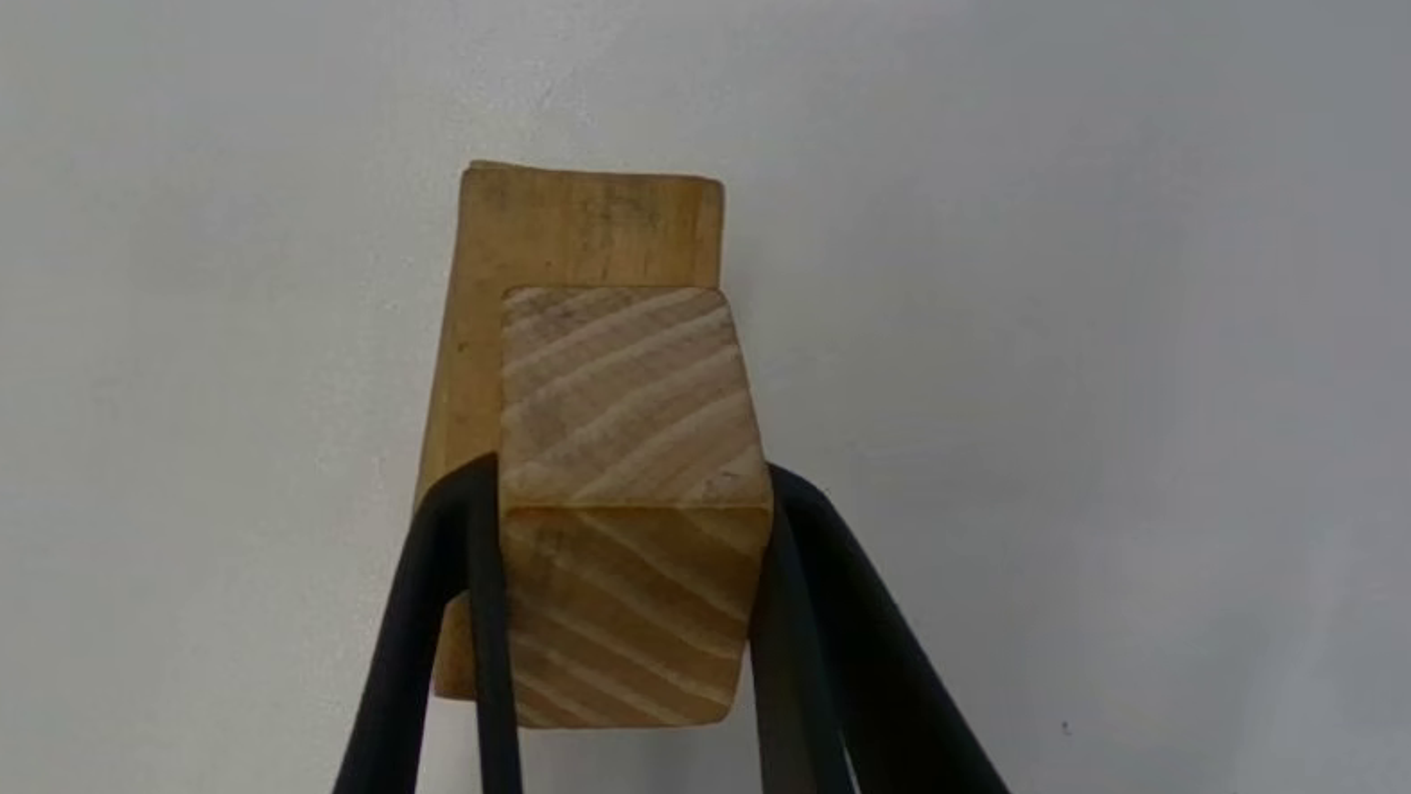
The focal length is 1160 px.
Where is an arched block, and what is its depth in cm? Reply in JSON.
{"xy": [636, 494], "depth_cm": 10.5}
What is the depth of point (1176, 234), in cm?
16.2
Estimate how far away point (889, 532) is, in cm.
16.7
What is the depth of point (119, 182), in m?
0.17
